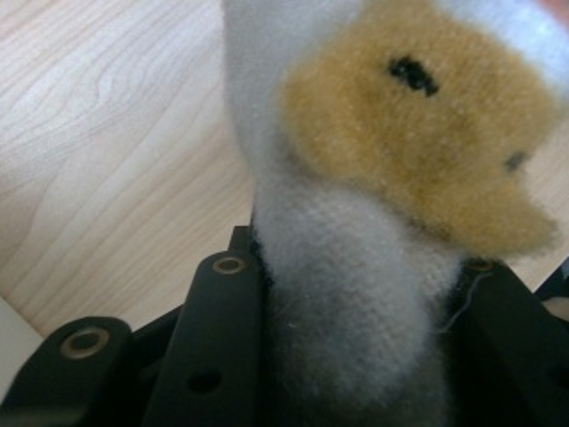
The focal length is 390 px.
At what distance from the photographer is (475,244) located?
0.068 m

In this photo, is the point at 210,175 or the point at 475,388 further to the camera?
the point at 210,175

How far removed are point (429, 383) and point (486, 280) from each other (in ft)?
0.076

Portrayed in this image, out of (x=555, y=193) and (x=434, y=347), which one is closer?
(x=434, y=347)

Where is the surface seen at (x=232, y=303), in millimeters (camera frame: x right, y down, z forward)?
(-9, 16, 68)

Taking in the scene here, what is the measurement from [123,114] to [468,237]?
0.206 metres

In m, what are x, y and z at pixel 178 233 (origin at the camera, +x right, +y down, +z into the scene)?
(-0.060, 0.012, 0.224)

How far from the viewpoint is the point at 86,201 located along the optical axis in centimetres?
21.5

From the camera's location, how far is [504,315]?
6.3 cm

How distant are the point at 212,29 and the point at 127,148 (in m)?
0.088

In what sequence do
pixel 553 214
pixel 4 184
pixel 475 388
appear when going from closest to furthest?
pixel 475 388
pixel 4 184
pixel 553 214

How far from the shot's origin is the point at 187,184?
226 millimetres

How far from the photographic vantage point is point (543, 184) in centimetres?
27.5

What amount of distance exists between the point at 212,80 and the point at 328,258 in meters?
0.194

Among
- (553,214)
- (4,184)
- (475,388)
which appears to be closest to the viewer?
(475,388)

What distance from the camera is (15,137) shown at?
21.0cm

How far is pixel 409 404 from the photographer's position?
0.061 m

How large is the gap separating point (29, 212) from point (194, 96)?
0.109 m

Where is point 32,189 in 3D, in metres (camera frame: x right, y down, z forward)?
(-0.134, -0.013, 0.210)

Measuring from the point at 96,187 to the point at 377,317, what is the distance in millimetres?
197

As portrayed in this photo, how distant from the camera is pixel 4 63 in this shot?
21.0 centimetres

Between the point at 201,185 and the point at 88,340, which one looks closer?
the point at 88,340

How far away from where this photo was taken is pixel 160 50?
0.743 ft
